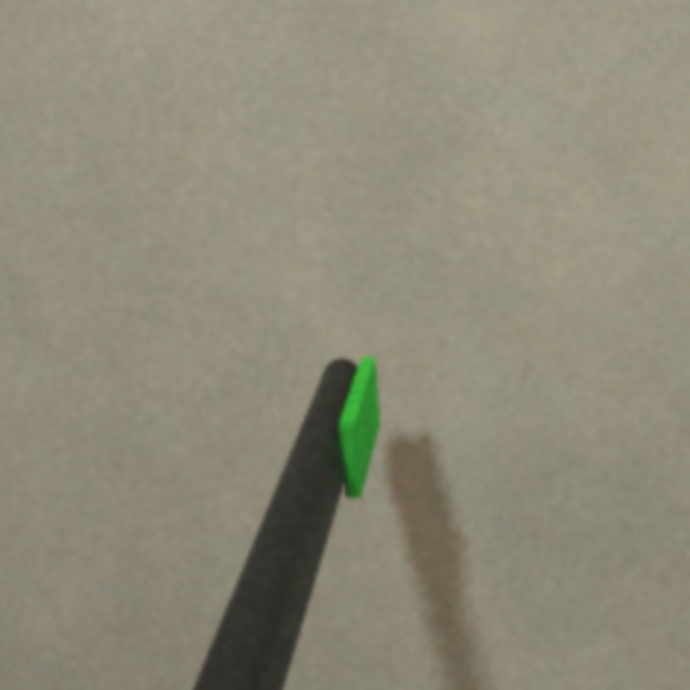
### Is distance camera to the spot at x=238, y=314 smaller than 25 cm? Write 1 for yes and 0 for no.
1

### How much distance separates the camera from the spot at x=510, y=311? A rough figure will do.
15 cm

### Could you estimate how far the spot at x=662, y=24 is from the camera? A rough figure will do.
13 cm

### How far does the camera sit from the spot at x=524, y=299? A rough figure will do.
15 cm

### How far would I have to move to get from the spot at x=510, y=311 to the spot at x=238, y=314 in a straight line? A rough figure will do.
4 cm

### Tell me the distance from the viewpoint to the spot at x=197, y=276. A rough figure will do.
16 cm

